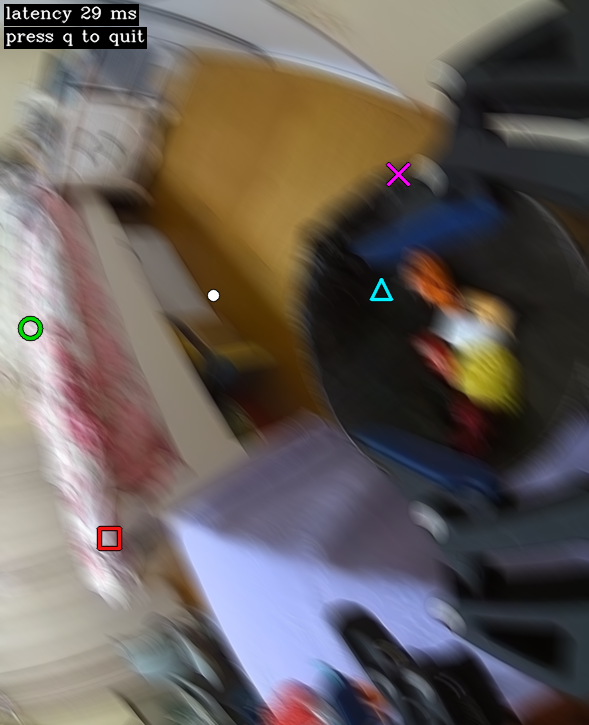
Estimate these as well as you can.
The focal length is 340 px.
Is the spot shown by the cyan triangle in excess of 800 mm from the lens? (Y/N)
N
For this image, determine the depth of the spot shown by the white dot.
approximately 1257 mm
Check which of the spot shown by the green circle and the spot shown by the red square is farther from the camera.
the spot shown by the green circle
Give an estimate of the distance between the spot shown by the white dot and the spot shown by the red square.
approximately 952 mm
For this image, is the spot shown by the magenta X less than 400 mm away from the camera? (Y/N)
Y
